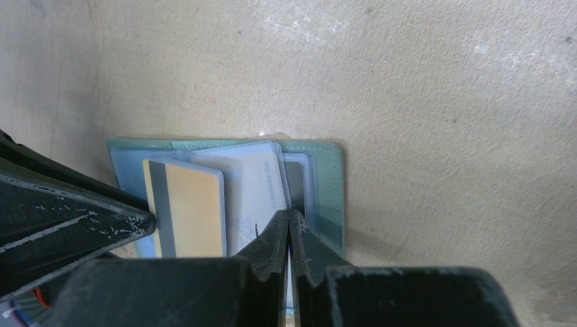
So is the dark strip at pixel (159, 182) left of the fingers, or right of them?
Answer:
left
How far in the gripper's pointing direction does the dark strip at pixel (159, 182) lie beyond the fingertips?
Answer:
about 1.2 inches
